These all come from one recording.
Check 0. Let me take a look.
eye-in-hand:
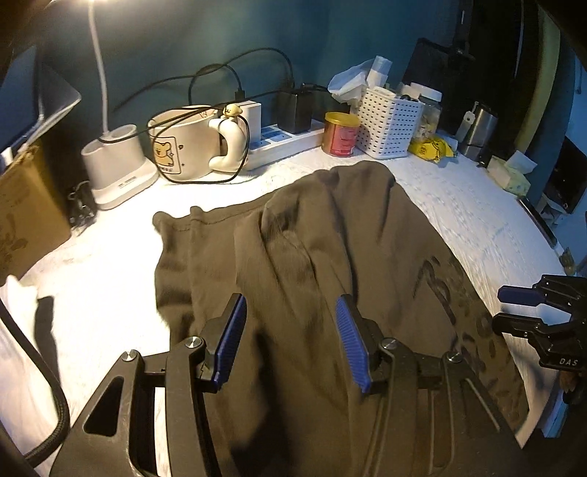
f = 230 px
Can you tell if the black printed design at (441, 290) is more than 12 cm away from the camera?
yes
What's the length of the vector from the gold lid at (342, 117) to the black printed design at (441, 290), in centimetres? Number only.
28.2
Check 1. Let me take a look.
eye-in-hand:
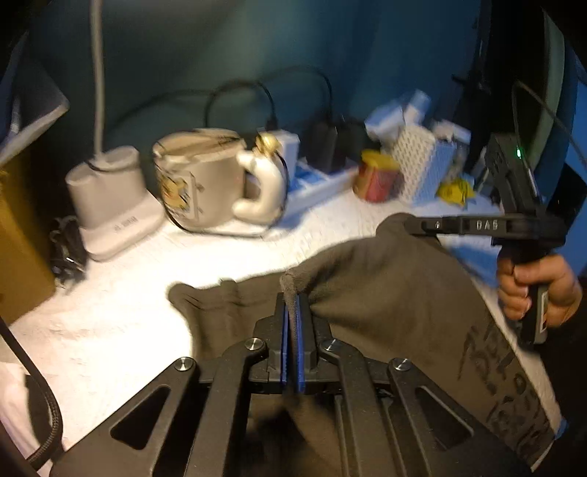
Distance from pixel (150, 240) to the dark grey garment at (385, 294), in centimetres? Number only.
22.0
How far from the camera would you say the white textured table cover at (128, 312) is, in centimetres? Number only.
14.0
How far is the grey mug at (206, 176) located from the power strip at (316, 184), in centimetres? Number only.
13.8
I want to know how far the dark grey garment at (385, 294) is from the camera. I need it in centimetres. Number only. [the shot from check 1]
14.8
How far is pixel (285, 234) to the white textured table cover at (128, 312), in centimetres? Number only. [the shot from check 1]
16.9
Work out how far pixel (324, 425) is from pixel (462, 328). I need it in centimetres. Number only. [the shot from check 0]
14.5
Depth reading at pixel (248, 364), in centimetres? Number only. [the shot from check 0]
12.0
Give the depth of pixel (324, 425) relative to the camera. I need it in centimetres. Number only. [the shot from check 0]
9.9
